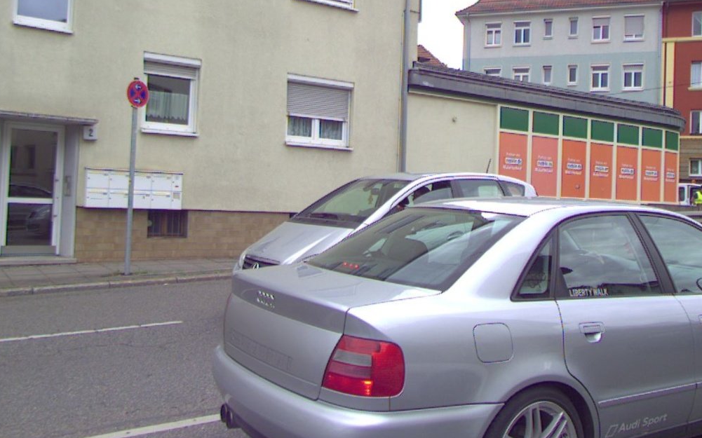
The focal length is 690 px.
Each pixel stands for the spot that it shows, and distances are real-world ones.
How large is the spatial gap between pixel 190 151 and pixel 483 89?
757 cm

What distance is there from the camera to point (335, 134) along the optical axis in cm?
1494

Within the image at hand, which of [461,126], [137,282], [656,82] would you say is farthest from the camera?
[656,82]

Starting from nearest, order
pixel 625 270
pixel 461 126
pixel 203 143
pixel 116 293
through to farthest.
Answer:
pixel 625 270 < pixel 116 293 < pixel 203 143 < pixel 461 126

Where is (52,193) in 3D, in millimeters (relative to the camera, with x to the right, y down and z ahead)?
(-5220, -440, 12009)

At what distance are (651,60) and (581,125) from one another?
3368cm

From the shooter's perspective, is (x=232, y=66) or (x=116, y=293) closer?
(x=116, y=293)

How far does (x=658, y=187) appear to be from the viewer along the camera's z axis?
21.3 metres

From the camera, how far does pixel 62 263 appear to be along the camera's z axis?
434 inches

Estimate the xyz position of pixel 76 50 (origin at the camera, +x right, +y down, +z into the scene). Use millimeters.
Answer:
(-4713, -2781, 11684)

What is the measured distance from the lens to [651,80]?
48249mm

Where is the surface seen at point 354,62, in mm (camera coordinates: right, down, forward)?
(81, -3271, 14867)

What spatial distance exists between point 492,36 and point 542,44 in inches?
152

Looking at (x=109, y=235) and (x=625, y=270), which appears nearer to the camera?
(x=625, y=270)

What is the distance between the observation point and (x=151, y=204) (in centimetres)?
1281

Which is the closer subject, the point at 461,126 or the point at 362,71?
the point at 362,71

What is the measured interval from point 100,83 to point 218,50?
2.35 meters

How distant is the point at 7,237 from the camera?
12754 mm

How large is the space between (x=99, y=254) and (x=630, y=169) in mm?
15223

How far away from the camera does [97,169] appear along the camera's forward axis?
11892 mm

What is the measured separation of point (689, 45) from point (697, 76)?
7.04 ft

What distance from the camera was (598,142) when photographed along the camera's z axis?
19521 millimetres

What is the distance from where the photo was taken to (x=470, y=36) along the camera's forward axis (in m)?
52.7
